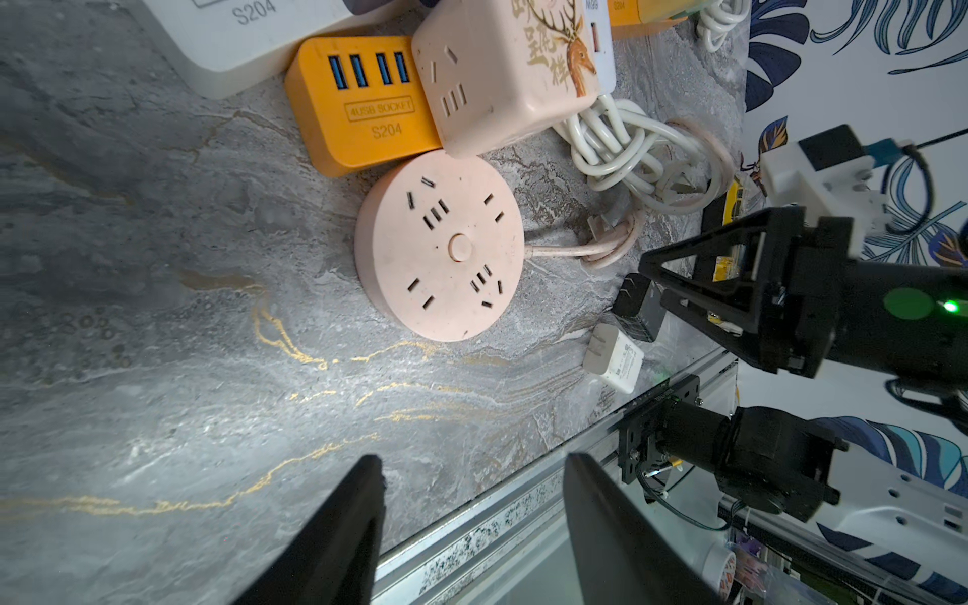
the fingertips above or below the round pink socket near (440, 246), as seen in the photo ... below
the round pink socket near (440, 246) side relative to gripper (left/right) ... left
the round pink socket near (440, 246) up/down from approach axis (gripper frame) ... 2 cm up
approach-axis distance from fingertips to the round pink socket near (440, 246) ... 11 cm
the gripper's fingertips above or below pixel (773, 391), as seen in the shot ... below
